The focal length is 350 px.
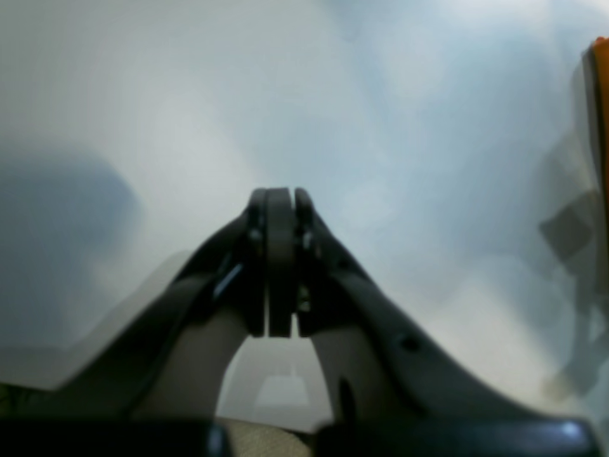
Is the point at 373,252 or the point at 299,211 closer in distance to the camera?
the point at 299,211

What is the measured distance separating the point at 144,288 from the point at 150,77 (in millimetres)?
119

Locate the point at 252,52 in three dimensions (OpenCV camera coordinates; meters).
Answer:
(-0.031, -0.104, 0.203)

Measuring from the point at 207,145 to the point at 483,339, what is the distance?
18.4cm

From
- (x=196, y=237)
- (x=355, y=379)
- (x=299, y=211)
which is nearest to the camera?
(x=355, y=379)

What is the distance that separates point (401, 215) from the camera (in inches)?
7.91

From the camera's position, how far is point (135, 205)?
177 mm

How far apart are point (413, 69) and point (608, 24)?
147mm

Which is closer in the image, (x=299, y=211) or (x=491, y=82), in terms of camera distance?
(x=299, y=211)

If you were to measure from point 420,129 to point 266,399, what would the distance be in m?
0.175

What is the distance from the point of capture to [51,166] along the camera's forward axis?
174mm

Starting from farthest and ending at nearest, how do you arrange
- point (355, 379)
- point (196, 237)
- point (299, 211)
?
point (196, 237) → point (299, 211) → point (355, 379)

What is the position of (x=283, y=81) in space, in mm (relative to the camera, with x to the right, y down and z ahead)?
(-13, -86, 203)

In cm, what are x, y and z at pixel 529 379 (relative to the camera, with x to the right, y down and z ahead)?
(11.9, 8.1, 19.1)

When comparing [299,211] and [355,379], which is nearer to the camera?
[355,379]

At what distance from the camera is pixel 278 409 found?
0.167 metres

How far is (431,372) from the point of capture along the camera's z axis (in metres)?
0.059

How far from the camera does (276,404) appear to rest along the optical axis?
0.168 meters

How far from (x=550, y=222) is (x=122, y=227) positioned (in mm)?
241

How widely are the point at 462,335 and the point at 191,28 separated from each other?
0.764 feet

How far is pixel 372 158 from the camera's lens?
0.205m

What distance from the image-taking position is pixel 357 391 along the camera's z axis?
2.86 inches

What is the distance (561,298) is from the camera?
0.204 meters
